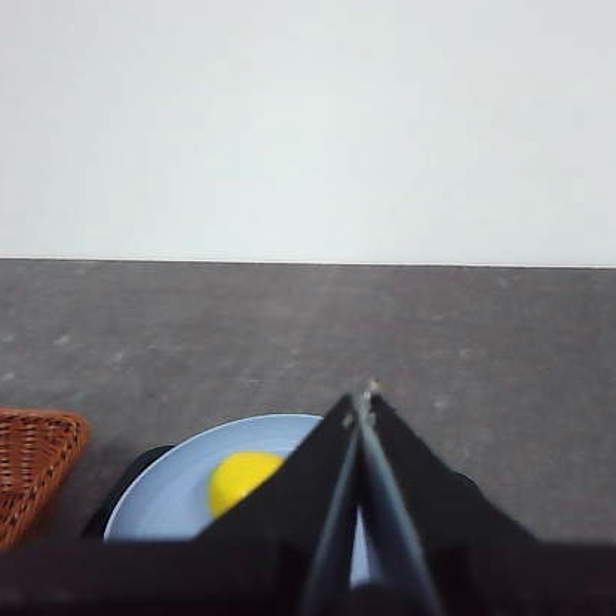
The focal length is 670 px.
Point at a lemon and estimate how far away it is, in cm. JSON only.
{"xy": [244, 471], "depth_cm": 42.5}
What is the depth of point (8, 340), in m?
0.716
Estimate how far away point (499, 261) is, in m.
0.808
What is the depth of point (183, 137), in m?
0.805
